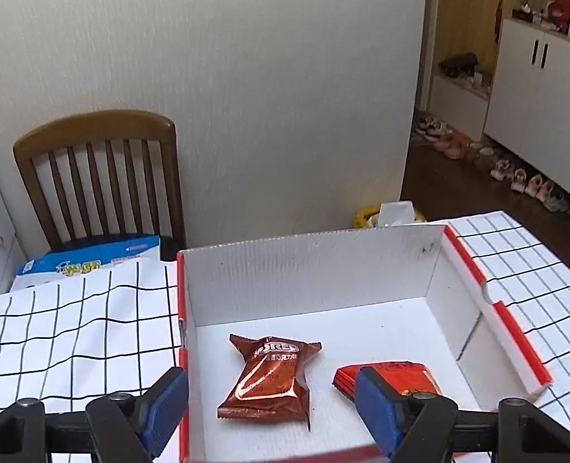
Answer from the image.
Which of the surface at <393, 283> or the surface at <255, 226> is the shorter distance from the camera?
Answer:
surface at <393, 283>
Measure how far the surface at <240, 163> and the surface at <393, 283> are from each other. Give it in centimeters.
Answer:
81.0
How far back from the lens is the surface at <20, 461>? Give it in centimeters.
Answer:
5.5
